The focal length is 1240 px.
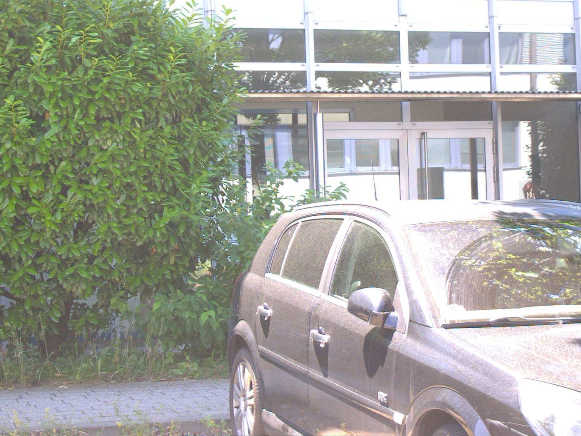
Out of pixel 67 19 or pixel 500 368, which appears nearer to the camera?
pixel 500 368

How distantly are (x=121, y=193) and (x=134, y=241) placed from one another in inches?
15.9

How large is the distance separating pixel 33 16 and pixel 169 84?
120 cm

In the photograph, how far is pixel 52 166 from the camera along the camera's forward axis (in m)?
9.47

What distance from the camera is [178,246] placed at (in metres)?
10.1

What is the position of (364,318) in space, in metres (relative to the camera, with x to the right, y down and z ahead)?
(0.32, 0.43, 5.40)

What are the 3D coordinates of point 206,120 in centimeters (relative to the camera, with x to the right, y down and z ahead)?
(-71, -82, 1052)

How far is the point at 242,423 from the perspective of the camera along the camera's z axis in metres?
7.43

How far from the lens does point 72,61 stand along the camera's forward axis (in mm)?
9622

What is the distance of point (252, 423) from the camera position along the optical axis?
7193 millimetres

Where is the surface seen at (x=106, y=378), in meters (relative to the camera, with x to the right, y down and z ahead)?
(-1.43, 1.23, 9.66)

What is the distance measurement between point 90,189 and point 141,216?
0.48 meters

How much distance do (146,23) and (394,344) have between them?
18.7ft

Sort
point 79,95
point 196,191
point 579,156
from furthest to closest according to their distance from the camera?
point 579,156
point 196,191
point 79,95

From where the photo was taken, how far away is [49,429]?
7.66 m

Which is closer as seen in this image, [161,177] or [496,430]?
[496,430]

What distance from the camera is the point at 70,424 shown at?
7.93 meters

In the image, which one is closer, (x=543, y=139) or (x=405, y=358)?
(x=405, y=358)

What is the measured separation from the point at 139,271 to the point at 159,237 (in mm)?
649

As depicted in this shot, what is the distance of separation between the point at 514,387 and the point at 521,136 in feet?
44.6

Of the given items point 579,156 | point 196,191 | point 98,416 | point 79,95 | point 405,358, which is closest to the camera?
point 405,358

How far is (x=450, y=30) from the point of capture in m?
15.1

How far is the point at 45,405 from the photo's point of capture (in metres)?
8.65
